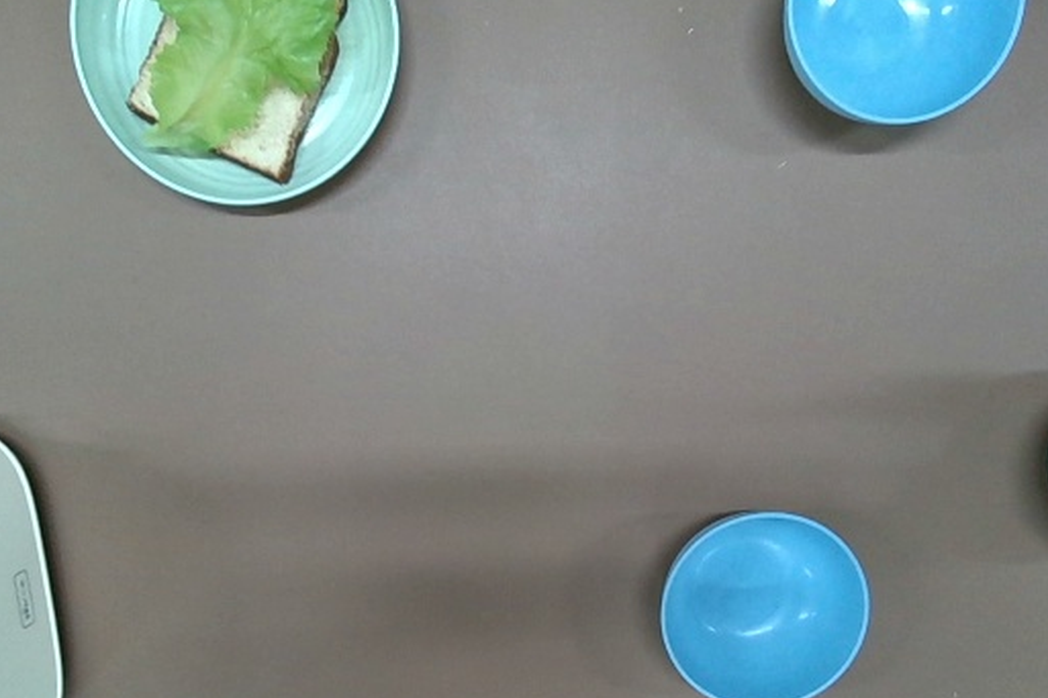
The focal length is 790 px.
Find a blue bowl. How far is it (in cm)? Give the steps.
Position in the image: (769, 594)
Edge pixels: (662, 611), (869, 611)
Size in pixels = 869 - 662 = 207 px
True size ~ 13.2 cm
Distance = focal length * true size / size in pixels = 790 * 13.2 / 207 = 50.4 cm
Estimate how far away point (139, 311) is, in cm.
52.6
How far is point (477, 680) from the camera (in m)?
0.571
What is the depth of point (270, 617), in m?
0.564
